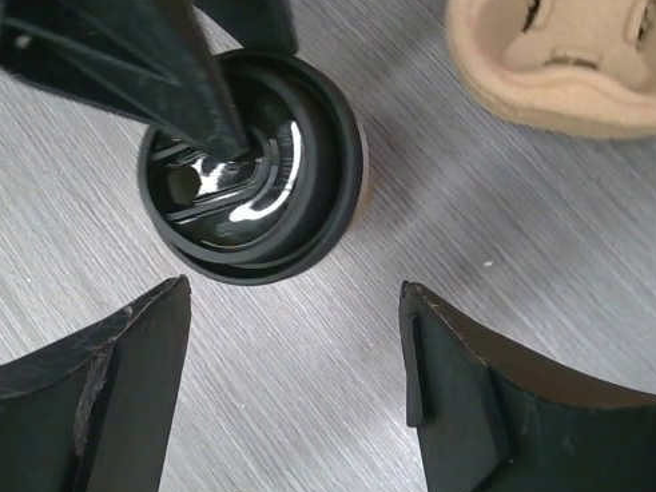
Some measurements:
the surface at (310, 420) depth = 0.292 metres
camera depth of the surface at (651, 321) = 0.248 metres
farther from lens, the surface at (477, 7) or the surface at (92, 413) = The surface at (477, 7)
the surface at (529, 405) depth from viewpoint = 0.067 metres
further back: the surface at (496, 389) or the surface at (400, 38) = The surface at (400, 38)
